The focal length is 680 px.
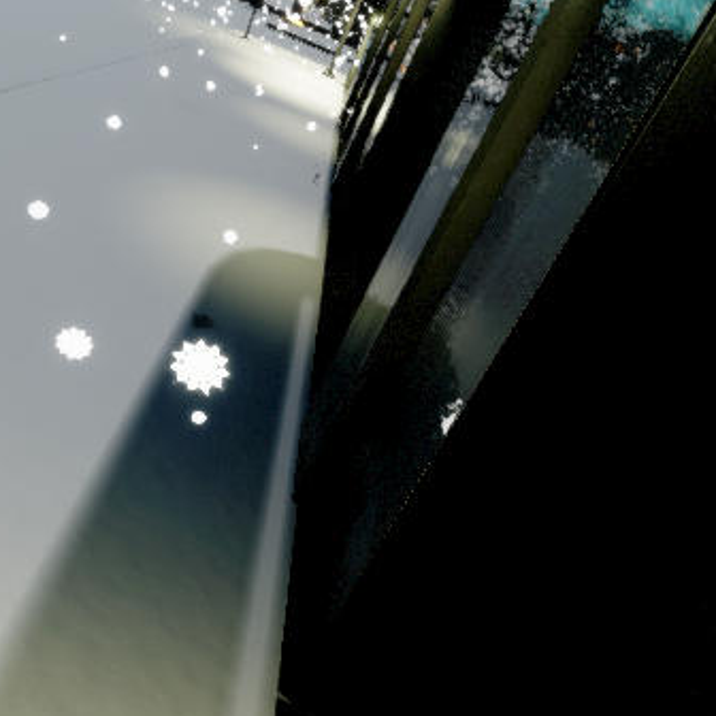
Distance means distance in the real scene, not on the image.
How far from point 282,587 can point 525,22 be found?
3.29m

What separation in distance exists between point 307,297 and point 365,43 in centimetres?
2078

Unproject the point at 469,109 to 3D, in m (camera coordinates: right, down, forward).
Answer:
(0.64, -1.46, 3.93)

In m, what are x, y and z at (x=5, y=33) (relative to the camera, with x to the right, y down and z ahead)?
(-7.17, -6.62, 12.55)

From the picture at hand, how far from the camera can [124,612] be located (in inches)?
131

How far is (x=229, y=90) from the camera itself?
51.0 feet

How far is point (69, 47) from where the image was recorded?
13.7 meters

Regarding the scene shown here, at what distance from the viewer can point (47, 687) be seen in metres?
2.88

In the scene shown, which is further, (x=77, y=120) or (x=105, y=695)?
(x=77, y=120)

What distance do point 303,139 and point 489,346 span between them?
12.4 m

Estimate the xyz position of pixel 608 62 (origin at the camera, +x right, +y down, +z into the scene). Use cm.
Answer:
(103, -124, 285)

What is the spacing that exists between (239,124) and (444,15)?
5.16m

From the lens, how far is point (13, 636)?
2.97 m

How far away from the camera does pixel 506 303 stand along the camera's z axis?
2944mm

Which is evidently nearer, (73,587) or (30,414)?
(73,587)

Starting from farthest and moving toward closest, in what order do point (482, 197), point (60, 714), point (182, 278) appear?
point (182, 278)
point (482, 197)
point (60, 714)

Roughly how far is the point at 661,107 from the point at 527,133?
1.10 meters

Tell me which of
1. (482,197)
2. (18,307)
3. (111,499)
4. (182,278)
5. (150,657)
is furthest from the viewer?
(182,278)

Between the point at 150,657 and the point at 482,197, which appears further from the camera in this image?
the point at 482,197

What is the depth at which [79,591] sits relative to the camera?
10.8ft

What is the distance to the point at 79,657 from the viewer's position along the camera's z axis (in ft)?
9.99

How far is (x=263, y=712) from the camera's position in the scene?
3.27 m

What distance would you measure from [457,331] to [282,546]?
174cm
